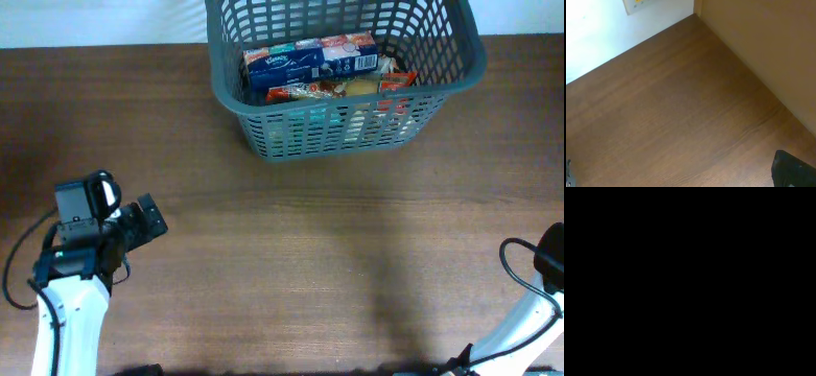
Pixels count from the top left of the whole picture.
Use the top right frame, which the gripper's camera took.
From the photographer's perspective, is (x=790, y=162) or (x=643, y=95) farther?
(x=643, y=95)

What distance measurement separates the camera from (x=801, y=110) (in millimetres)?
534

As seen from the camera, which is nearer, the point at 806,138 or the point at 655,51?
the point at 806,138

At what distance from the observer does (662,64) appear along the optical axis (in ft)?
1.967

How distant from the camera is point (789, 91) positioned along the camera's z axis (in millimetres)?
531

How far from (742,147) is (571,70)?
510mm

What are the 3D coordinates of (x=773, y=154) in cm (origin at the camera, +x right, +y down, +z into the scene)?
(20.6, 15.3, 52.1)

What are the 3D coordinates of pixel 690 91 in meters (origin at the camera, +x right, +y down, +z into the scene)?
(-0.003, -0.005, 0.570)

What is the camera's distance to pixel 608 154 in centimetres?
48.9

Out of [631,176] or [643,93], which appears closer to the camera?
[631,176]

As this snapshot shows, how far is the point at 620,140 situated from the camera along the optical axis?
504 mm

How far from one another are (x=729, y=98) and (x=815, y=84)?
0.662 feet

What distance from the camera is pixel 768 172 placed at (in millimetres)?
503

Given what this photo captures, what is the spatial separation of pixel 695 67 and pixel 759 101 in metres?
0.205

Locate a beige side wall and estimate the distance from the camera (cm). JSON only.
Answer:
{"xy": [795, 46], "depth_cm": 44.3}

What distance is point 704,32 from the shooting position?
25.76 inches

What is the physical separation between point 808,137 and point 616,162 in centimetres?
49.7

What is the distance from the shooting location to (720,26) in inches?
24.14
